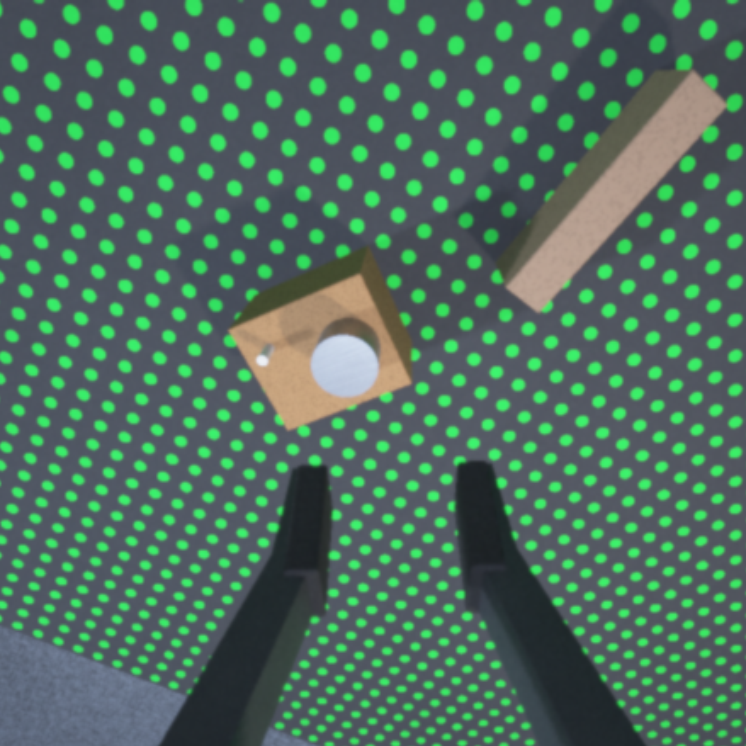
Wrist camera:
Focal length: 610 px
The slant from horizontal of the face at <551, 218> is 90°.
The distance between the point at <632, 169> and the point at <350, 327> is 14.7 cm.
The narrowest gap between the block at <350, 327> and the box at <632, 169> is 6.2 cm.
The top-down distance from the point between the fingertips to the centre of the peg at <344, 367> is 4.0 cm.
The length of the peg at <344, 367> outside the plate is 2.4 cm.
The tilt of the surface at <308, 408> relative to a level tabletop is 0°.
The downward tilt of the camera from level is 65°.
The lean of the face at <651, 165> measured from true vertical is 90°.
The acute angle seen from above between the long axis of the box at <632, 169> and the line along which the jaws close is 52°.
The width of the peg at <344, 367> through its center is 3.2 cm.
